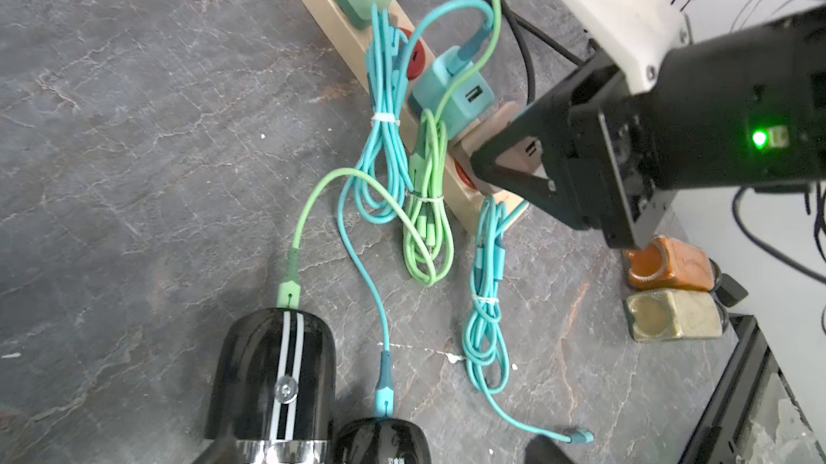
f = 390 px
### offset fingertips→the teal plug at <472, 97>, gripper frame, all three axes
Use millimetres. Just the number. Positive means right and up and forward.
[+52, +46, +179]

### Euclidean distance, fingertips → the black shaver at <272, 385> in millimetres? Just the number.
93

